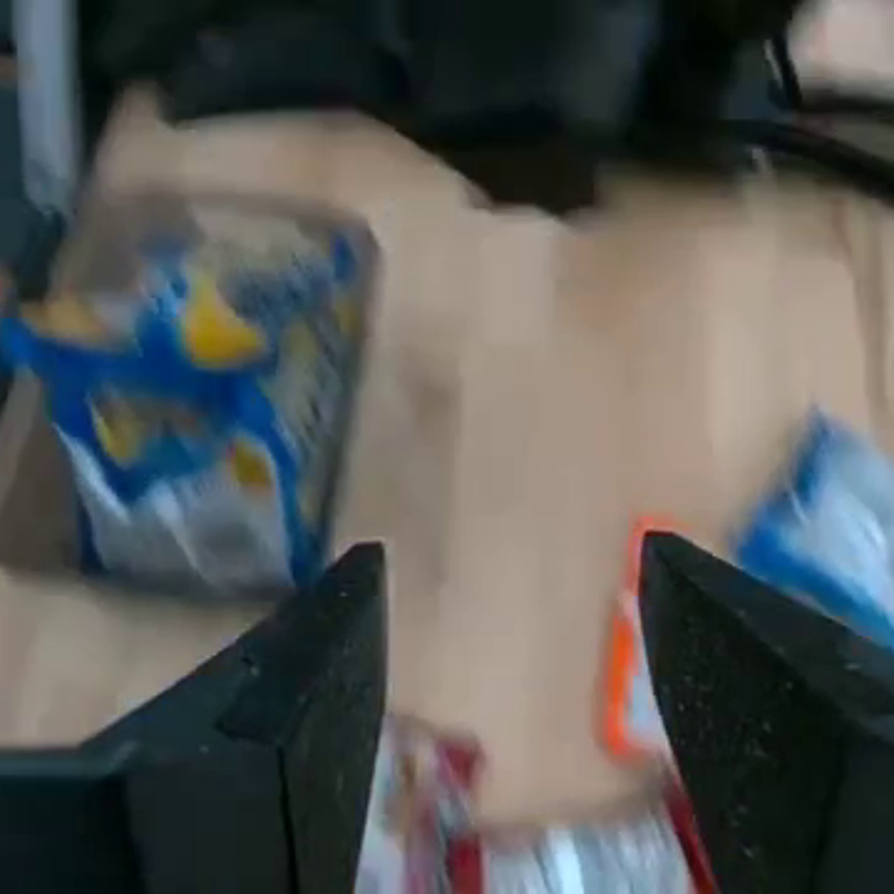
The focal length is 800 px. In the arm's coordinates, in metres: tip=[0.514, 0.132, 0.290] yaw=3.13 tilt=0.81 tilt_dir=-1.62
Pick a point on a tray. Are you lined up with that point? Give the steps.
Tray: pixel (33, 497)
Going straight down, the gripper lands at: (426, 758)
Offset right in the picture: about -0.201 m
Offset up in the picture: about 0.125 m
Picture right, in the arm's axes = (cos(yaw), sin(yaw)) = (cos(3.13), sin(3.13)) = (-1.000, 0.012)
Picture up, in the arm's axes = (-sin(yaw), cos(yaw)) = (-0.012, -1.000)
Move = offset right * picture right + offset up * picture up = -0.201 * (-1.000, 0.012) + 0.125 * (-0.012, -1.000) = (0.200, -0.127) m
Target = tip + move = (0.514, 0.132) + (0.200, -0.127) = (0.714, 0.005) m
Distance to move = sqrt(0.200^2 + (-0.127)^2) = 0.237 m
Lined up (within 0.02 m)? 0.237 >= 0.02, so no
